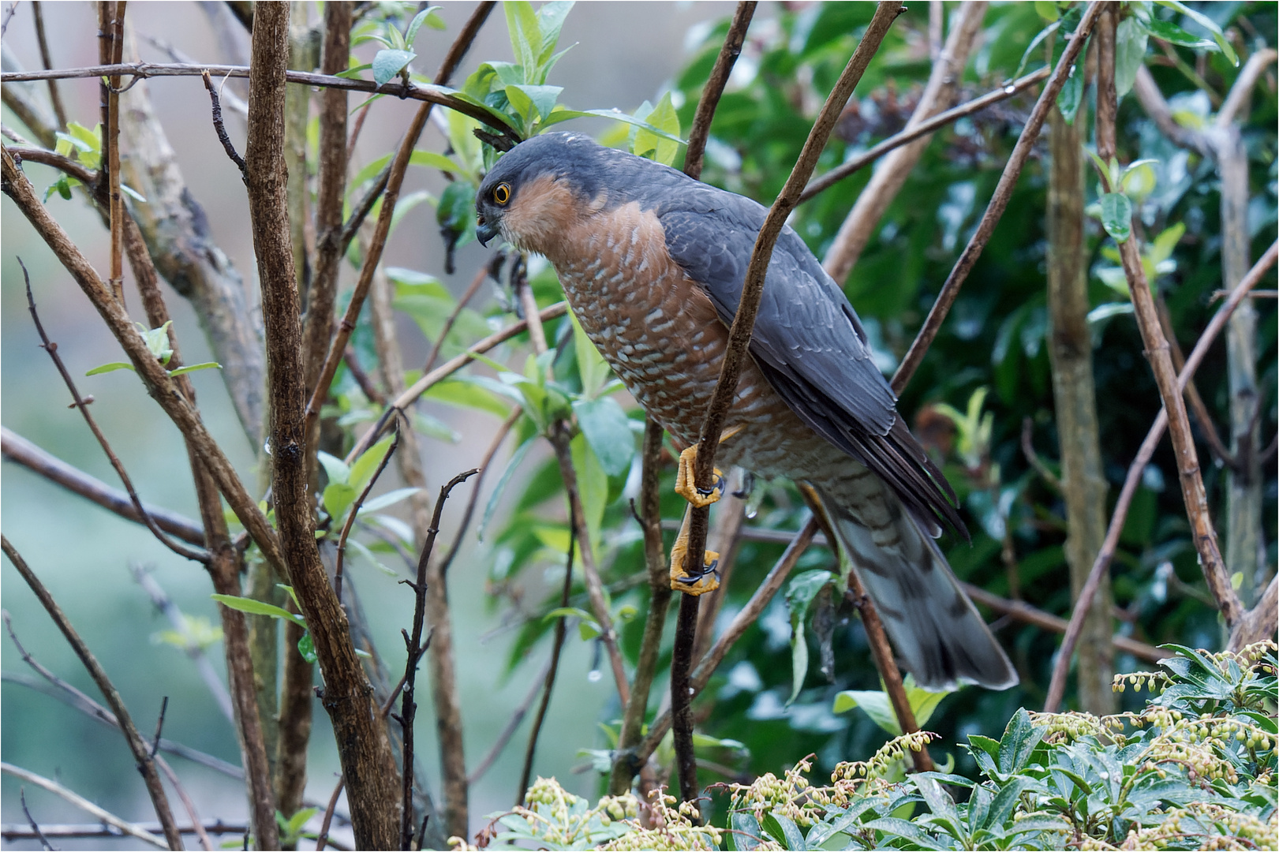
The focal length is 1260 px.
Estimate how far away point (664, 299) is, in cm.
59.1
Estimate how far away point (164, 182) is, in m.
0.62
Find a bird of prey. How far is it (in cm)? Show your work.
Position in the image: (787, 383)
Opposite edges: (533, 137), (1013, 682)
Size in the image = √((1013 - 533)² + (682 - 137)²) = 726 px
Real size ≈ 34.8 cm
Depth = focal length × real size / size in the image = 1260 × 34.8 / 726 = 60.4 cm
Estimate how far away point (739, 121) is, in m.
0.87
